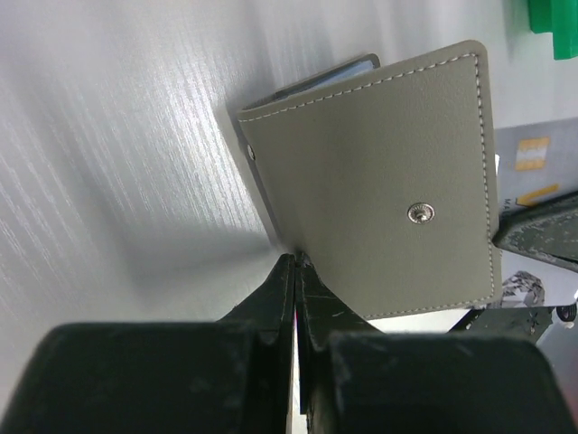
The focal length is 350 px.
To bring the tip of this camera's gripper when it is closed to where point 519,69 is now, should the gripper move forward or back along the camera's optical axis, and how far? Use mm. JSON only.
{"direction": "forward", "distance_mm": 97}

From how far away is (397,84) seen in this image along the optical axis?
10.5cm

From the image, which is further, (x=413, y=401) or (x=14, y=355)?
(x=14, y=355)

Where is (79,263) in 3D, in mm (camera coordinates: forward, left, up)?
(110, 68, -14)

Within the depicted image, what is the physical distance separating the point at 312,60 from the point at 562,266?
12.4 cm

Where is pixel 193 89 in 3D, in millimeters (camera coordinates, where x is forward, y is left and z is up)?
(120, 34, 44)

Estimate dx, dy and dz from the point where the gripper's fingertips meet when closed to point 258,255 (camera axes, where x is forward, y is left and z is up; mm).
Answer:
(1, 16, 3)

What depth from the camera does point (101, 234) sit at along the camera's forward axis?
0.11 metres

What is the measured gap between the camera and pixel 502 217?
0.413ft

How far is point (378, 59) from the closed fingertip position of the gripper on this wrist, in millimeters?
103

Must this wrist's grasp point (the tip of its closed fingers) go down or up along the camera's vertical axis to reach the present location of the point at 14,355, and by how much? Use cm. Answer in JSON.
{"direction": "down", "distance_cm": 2.3}

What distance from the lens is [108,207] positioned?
0.367ft

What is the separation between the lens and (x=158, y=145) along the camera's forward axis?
11.7 centimetres

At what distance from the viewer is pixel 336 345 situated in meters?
0.03

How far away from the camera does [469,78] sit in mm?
101

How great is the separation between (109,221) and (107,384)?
94 millimetres

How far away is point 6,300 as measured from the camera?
101 mm

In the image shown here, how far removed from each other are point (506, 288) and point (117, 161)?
153 millimetres

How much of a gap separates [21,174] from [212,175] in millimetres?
57

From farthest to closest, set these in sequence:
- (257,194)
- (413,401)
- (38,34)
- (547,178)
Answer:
(257,194)
(547,178)
(38,34)
(413,401)

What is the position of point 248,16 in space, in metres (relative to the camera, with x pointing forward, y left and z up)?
(0.125, 0.016, 0.072)

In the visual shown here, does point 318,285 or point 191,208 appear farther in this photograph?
point 191,208

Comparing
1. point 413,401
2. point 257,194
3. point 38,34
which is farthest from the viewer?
point 257,194

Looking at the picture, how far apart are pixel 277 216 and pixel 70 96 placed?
78mm

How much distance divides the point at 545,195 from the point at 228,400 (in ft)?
0.42

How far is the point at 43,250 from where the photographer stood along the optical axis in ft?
0.34
